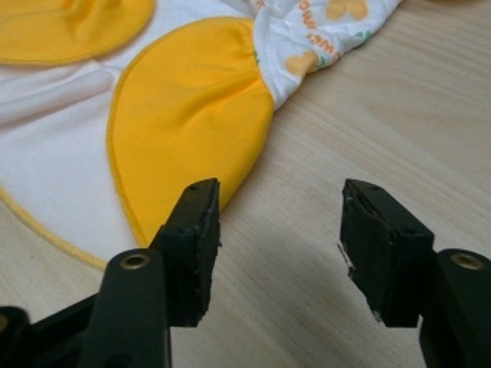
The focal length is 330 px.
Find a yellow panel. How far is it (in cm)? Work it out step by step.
Position in the image: (189, 108)
Edges: (107, 149), (272, 107)
Span in pixels = √((272 − 107)² + (149 − 107)²) = 170 px
Real span ≈ 7.5 cm
Depth = focal length × real span ÷ span in pixels = 330 × 7.5 ÷ 170 = 14.6 cm
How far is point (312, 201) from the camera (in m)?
0.14
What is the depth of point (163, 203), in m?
0.12
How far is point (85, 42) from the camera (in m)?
0.18
